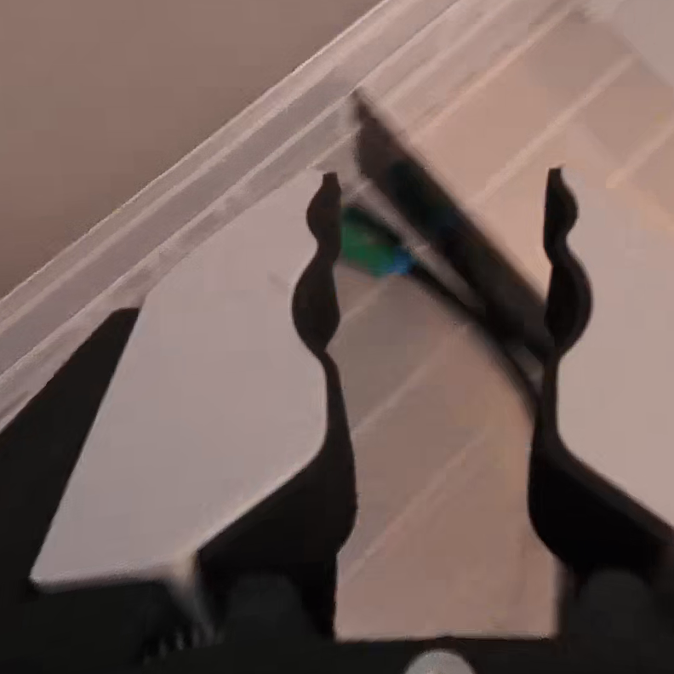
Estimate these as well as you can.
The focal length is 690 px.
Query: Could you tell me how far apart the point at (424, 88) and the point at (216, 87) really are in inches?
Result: 3.4 in
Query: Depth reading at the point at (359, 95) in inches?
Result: 7.6 in
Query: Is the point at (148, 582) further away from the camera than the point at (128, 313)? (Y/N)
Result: N
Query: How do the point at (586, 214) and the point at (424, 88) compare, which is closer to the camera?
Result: the point at (586, 214)
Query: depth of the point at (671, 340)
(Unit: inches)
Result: 3.2 in
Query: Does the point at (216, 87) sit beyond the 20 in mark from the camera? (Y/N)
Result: N
